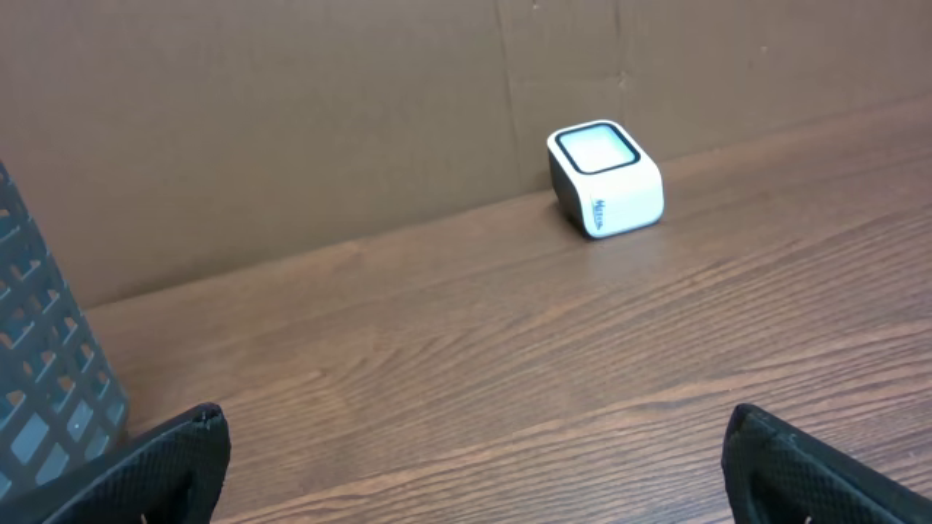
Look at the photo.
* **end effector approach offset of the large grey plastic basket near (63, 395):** 0.119 m
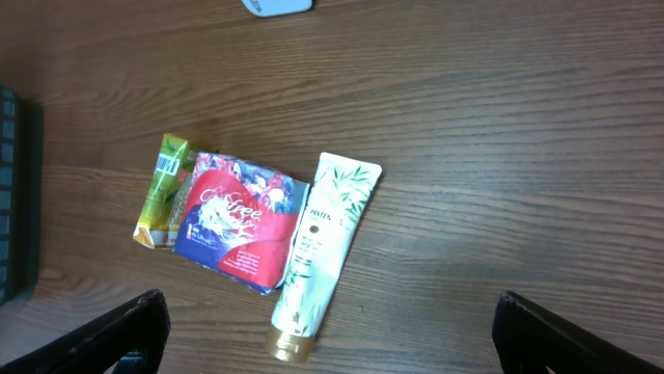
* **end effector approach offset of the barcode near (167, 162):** 0.286 m
